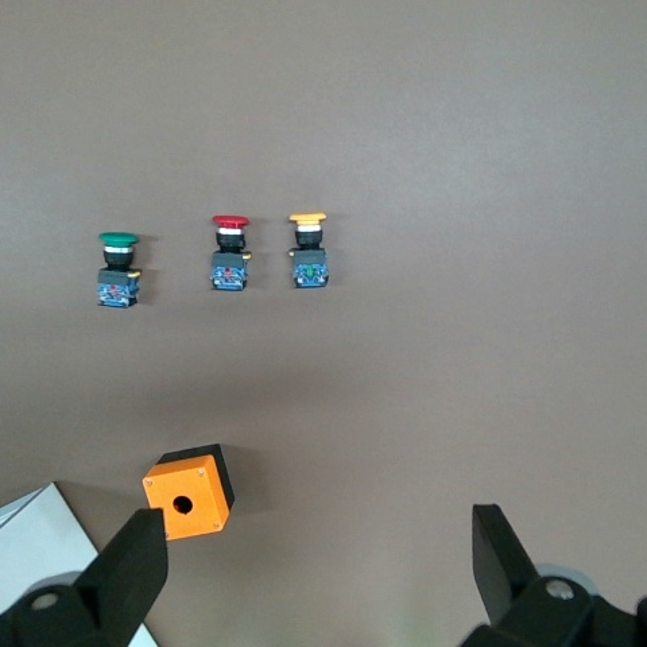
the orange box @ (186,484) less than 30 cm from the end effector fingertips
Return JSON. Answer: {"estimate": false}
